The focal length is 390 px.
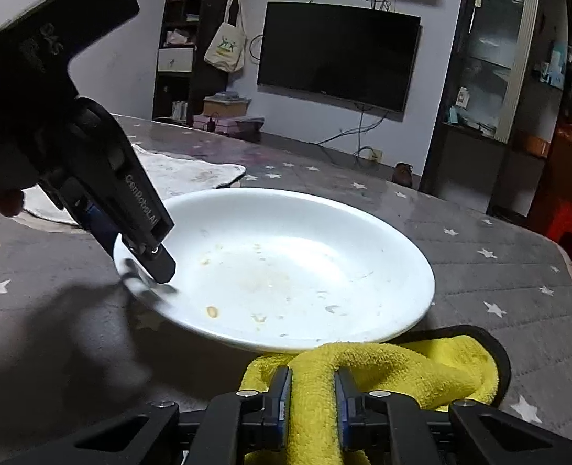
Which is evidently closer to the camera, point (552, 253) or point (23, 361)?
point (23, 361)

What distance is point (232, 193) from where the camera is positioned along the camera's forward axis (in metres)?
0.35

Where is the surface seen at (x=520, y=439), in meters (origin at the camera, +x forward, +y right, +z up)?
(0.063, 0.049, -0.042)

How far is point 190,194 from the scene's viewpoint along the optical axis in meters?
0.33

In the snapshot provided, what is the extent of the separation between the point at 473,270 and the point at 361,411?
13.29 inches

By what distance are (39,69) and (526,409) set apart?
32.0 cm

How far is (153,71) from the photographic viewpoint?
259.5 cm

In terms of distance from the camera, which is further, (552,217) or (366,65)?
(366,65)

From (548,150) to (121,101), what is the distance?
265.3 cm

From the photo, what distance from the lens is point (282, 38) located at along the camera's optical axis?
7.948 feet

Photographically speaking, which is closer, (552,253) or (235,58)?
(552,253)

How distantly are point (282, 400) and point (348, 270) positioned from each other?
21.9 cm

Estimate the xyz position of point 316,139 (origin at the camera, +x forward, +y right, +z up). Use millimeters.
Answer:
(2581, 198, 625)

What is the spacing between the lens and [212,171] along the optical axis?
0.54 meters

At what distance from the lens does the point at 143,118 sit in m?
2.71

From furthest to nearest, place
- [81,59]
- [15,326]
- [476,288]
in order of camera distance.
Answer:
[81,59], [476,288], [15,326]

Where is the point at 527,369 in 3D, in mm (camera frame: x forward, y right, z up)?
(237, 179, -98)

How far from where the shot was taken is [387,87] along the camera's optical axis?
7.272ft

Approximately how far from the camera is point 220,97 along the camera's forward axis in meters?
2.60

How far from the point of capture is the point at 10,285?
0.25 metres

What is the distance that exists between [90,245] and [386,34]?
2.28m

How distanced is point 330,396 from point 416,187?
6.590 ft

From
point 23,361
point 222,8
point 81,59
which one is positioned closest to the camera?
point 23,361
